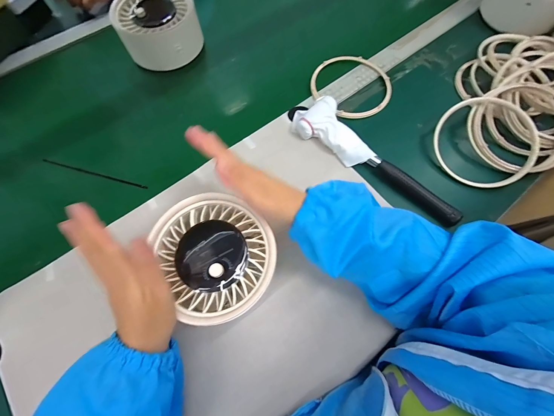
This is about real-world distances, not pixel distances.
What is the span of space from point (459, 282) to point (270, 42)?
942 millimetres

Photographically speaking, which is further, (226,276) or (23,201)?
(23,201)

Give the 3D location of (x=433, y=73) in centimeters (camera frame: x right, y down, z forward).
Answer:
(28.7, -24.8, 47.1)

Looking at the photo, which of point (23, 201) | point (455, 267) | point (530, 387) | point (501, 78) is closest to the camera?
point (530, 387)

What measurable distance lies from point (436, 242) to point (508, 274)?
5.9cm

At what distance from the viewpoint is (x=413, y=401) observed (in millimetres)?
198

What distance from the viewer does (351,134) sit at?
389mm

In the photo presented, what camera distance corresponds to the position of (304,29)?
2.774 feet

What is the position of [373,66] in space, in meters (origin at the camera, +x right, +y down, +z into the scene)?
(0.176, -0.259, 0.469)

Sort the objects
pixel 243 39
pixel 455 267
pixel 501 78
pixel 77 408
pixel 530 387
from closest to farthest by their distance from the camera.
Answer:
1. pixel 530 387
2. pixel 77 408
3. pixel 455 267
4. pixel 501 78
5. pixel 243 39

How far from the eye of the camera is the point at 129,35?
1.411ft

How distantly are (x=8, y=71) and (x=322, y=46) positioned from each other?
0.828 m

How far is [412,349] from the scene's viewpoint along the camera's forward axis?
234 mm

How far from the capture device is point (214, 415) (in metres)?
0.277

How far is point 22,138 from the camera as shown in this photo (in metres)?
0.598

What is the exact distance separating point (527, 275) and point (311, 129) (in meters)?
0.297

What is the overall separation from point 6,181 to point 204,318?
2.182 ft

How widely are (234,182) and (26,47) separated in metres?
0.629

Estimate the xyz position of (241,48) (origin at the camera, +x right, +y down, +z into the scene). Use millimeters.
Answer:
(-123, -559, 898)

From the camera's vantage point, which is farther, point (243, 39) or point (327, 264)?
point (243, 39)

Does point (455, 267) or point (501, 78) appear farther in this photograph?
point (501, 78)

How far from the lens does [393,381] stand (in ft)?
0.737

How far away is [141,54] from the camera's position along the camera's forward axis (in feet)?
1.513
